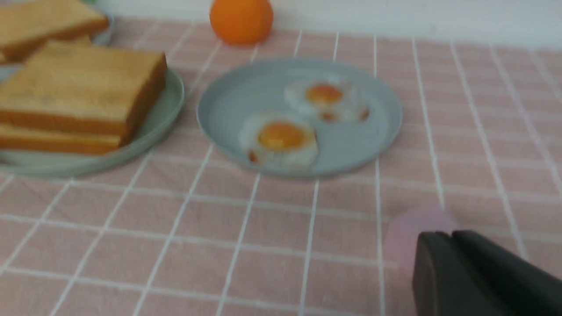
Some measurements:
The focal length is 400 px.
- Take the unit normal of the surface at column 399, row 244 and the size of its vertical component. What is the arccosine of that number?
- ~78 deg.
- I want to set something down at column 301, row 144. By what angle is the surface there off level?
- ~22 deg.
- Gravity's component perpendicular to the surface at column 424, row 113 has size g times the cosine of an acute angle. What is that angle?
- ~0 deg.
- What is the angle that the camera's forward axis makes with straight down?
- ~49 deg.
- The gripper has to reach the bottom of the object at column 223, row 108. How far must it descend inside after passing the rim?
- ~13mm.
